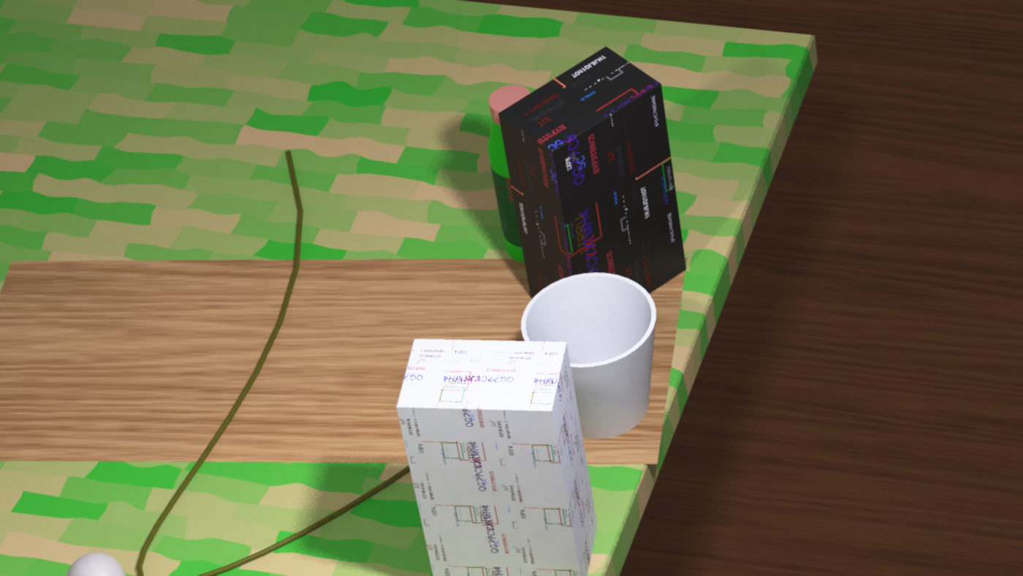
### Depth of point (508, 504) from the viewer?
2.32 m.

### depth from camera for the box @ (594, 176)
2.46 m.

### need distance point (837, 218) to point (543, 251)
1.05 m.

